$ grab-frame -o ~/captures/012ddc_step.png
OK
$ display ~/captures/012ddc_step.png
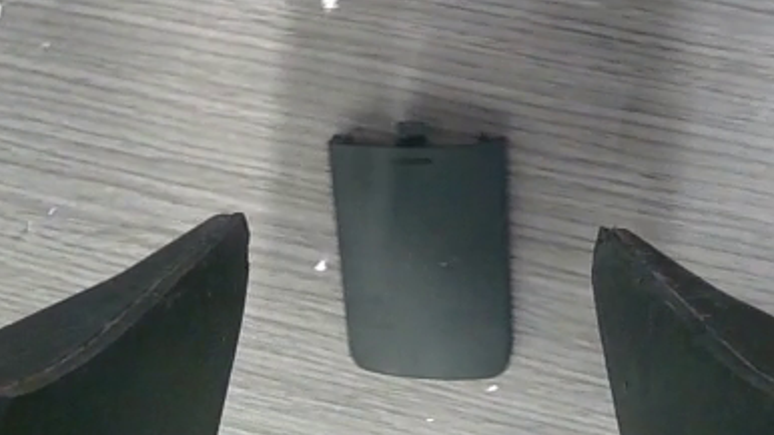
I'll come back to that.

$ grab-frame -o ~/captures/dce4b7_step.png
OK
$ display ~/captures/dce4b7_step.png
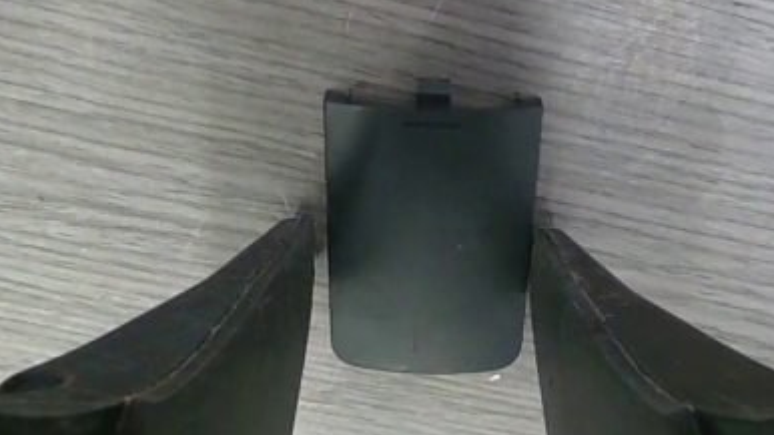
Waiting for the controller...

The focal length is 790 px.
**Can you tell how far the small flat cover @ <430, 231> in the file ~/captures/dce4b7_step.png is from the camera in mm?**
Approximately 142 mm

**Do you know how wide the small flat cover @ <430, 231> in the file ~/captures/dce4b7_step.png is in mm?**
Approximately 37 mm

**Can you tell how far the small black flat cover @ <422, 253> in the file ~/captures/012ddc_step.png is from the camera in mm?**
Approximately 171 mm

